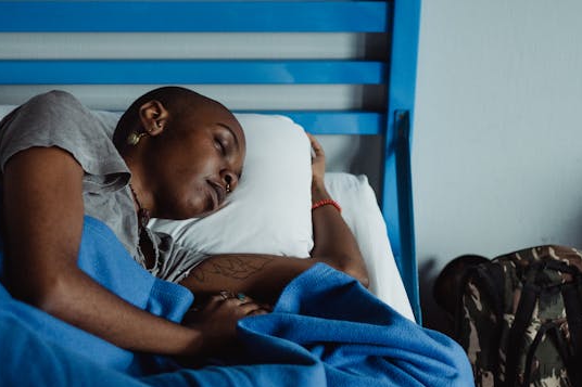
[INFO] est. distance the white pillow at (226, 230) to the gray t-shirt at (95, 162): 0.41 m
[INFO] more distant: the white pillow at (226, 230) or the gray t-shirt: The white pillow
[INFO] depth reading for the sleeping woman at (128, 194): 1.93 m
